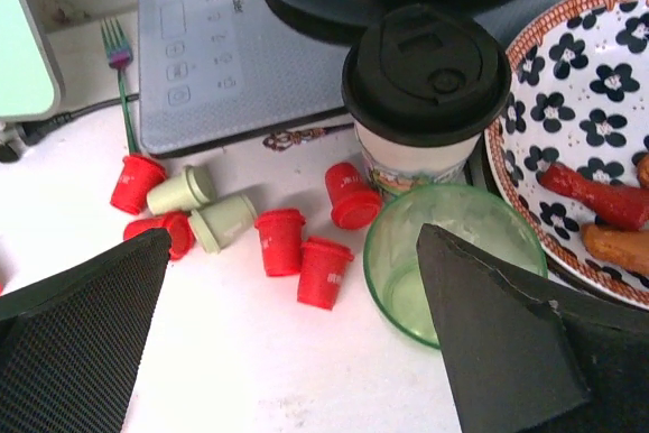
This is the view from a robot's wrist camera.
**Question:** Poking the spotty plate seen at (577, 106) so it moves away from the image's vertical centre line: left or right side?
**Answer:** left

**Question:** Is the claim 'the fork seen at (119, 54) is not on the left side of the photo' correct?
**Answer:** no

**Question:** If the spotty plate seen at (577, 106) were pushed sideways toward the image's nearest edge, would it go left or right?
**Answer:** right

